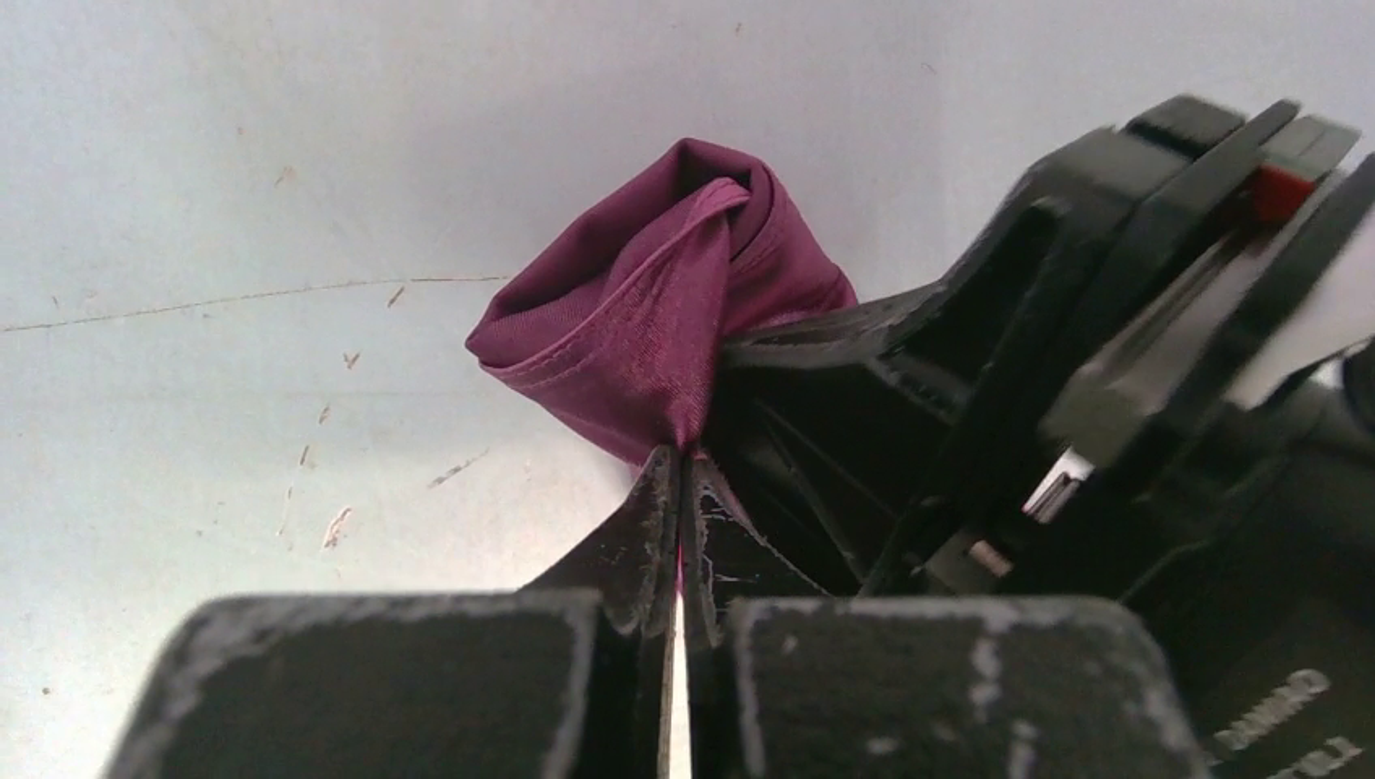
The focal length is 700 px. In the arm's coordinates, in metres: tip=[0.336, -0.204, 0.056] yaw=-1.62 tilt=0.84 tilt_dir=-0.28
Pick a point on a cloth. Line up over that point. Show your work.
Cloth: at (689, 263)
Going straight down, the gripper lands at: (643, 445)
Offset right in the picture ≈ 0.001 m
Offset up in the picture ≈ 0.045 m
Picture right, in the arm's axes = (cos(yaw), sin(yaw)) = (cos(-1.62), sin(-1.62)) = (-0.049, -0.999)
Picture up, in the arm's axes = (-sin(yaw), cos(yaw)) = (0.999, -0.049)
Move = offset right * picture right + offset up * picture up = 0.001 * (-0.049, -0.999) + 0.045 * (0.999, -0.049) = (0.045, -0.003) m
Target = tip + move = (0.336, -0.204) + (0.045, -0.003) = (0.381, -0.207) m
Distance to move = sqrt(0.045^2 + (-0.003)^2) = 0.045 m
Lined up already (within 0.02 m)? 0.045 >= 0.02, so no
